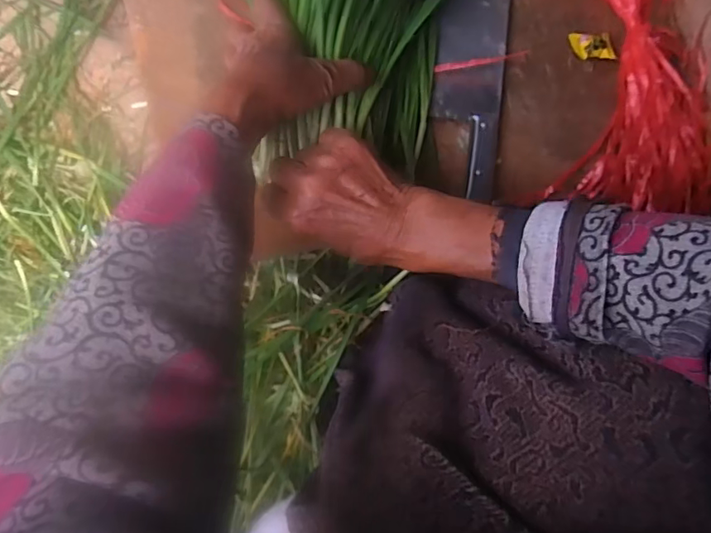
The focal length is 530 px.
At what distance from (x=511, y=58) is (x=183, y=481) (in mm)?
453

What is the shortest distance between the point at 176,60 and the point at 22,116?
389mm

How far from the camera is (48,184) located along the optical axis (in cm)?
71.7

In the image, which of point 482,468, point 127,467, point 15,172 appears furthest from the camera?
point 15,172

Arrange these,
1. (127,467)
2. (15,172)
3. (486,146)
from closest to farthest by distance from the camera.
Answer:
(127,467), (486,146), (15,172)

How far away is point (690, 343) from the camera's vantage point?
0.844ft

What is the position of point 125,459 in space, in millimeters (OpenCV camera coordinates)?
(-101, 85, 233)

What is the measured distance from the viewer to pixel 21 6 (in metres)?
0.763

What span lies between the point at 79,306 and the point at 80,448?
6.9 cm

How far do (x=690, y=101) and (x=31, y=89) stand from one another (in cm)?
81.7

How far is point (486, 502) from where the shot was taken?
0.949 feet

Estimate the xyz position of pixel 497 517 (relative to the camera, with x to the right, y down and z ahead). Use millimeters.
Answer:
(78, 138, 286)

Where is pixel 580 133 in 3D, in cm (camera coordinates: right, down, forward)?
(21.8, -12.9, 50.3)

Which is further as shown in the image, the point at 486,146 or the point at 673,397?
the point at 486,146

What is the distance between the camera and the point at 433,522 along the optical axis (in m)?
0.297

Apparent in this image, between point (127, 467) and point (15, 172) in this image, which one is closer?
point (127, 467)

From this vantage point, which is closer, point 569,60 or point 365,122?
point 365,122

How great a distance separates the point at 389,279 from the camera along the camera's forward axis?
680mm

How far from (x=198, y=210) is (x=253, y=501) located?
443 millimetres

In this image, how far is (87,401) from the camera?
23.5cm

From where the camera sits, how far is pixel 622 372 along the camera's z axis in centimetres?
29.4

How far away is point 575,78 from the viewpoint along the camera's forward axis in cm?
51.1
